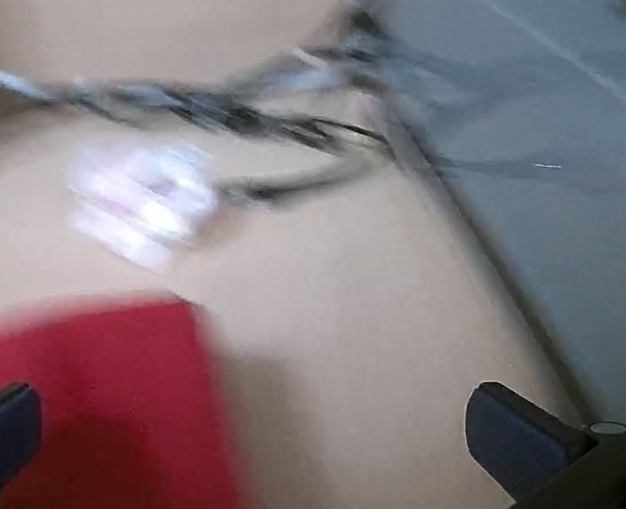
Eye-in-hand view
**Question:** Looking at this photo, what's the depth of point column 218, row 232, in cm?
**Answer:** 38.2

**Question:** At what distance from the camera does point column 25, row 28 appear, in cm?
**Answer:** 42.7

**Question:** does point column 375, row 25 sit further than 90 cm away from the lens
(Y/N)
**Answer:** N

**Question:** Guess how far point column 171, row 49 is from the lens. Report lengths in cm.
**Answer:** 46.1

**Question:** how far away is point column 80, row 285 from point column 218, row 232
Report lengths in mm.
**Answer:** 88

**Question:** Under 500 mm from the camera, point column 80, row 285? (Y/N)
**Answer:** Y

